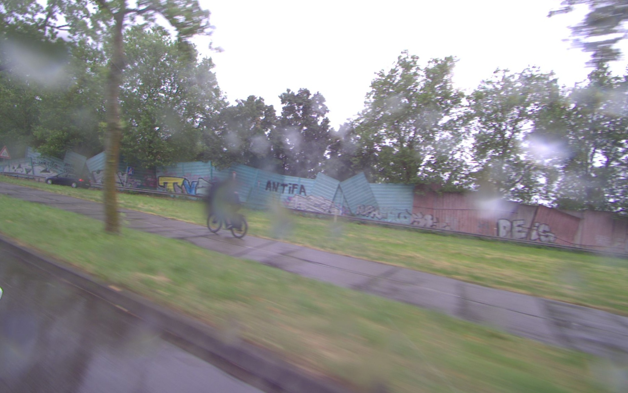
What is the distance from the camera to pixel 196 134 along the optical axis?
37.3m

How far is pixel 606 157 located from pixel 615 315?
38037mm

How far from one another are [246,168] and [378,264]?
1172 inches

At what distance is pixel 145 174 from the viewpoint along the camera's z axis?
38101 millimetres

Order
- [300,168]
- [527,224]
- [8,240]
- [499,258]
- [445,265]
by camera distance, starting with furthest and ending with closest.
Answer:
[300,168] → [527,224] → [499,258] → [445,265] → [8,240]

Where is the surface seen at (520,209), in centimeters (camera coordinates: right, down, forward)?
(2187, 136, 3510)

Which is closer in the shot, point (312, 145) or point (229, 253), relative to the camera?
point (229, 253)

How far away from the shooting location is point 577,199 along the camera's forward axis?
36281 mm

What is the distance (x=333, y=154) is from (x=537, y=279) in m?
29.8

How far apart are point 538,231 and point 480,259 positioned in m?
26.4

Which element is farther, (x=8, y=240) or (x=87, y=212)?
(x=87, y=212)

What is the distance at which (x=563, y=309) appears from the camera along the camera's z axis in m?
6.75

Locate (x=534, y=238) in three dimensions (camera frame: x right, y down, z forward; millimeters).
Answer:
(23101, 4216, 34675)

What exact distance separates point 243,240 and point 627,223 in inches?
1649

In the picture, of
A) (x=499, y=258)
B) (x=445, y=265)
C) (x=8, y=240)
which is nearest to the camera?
(x=8, y=240)

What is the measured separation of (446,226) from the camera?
35.3 m

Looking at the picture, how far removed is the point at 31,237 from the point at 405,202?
1321 inches

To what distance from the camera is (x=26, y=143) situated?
4325cm

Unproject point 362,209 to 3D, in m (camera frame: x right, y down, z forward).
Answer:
(5.24, 1.37, 36.11)

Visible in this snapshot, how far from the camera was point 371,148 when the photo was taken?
36.6 meters

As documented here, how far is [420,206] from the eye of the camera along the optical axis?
3583cm

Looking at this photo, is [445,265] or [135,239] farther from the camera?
[445,265]

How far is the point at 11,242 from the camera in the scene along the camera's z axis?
233 inches
